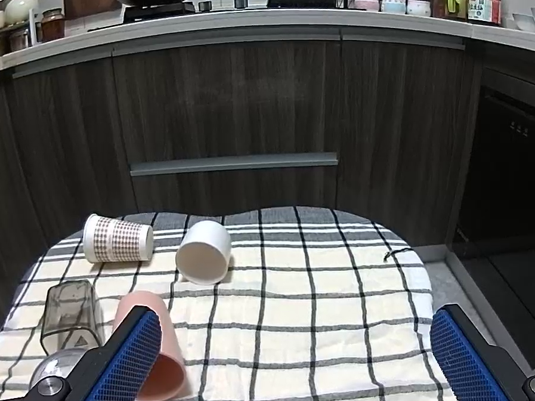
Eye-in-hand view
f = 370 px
I'd like to know the width of the plain white cup at column 201, row 258.
(A) 6.4 cm (B) 3.2 cm
=> A
Checking: how far is the paper cup at column 109, row 239 from the plain white cup at column 201, row 258?
(A) 14.6 cm (B) 7.9 cm
=> A
